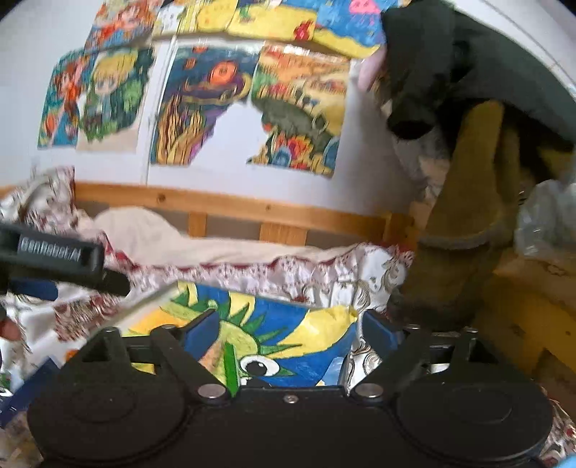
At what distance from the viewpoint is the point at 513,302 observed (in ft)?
0.968

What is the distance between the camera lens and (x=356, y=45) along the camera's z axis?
611 millimetres

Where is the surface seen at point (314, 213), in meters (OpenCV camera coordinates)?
(0.057, -0.089, 0.683)

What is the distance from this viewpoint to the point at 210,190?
710mm

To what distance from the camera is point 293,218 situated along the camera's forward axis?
68.2 cm

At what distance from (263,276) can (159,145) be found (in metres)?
0.488

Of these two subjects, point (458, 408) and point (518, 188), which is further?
point (518, 188)

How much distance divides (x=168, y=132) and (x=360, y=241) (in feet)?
2.043

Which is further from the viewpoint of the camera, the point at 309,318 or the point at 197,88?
the point at 197,88

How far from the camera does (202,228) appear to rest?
67.5 cm

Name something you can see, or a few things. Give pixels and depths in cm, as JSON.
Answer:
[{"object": "green stick", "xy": [230, 365], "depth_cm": 31.7}]

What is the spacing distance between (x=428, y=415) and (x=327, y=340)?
379 millimetres

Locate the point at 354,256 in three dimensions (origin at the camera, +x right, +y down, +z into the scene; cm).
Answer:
(13.9, 1.7, 58.5)

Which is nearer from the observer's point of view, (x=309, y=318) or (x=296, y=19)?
(x=309, y=318)

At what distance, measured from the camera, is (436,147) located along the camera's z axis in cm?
41.0

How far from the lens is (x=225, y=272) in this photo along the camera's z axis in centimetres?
56.2

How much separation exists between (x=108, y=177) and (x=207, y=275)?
19.42 inches

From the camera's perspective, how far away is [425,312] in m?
0.324
